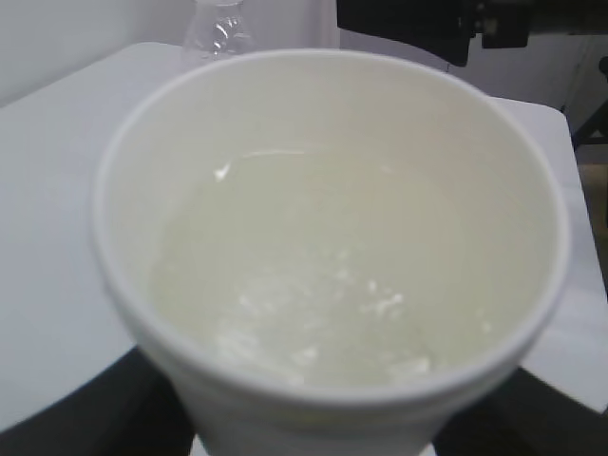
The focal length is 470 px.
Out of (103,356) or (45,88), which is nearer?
(103,356)

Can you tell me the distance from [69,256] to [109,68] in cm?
35.5

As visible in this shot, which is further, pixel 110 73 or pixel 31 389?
pixel 110 73

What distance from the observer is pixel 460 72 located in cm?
156.6

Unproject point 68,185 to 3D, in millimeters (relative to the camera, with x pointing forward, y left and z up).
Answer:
(399, 199, 23)

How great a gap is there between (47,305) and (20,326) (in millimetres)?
19

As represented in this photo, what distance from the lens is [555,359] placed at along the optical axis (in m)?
0.279

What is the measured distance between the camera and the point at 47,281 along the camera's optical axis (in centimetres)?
31.3

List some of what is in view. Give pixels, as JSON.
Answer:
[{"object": "paper cup", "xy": [333, 238]}, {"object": "bottle", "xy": [217, 28]}]

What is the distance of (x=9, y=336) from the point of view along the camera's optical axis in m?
0.276

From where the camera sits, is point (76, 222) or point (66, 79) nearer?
point (76, 222)

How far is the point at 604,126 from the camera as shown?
3.687ft

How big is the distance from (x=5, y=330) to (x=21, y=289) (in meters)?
0.033

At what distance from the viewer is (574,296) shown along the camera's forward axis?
0.320 m

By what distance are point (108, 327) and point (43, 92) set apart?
372 mm

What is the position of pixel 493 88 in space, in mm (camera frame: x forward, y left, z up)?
(1613, -649, 424)

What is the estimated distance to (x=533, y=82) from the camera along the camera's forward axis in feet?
5.289

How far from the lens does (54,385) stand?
9.96 inches
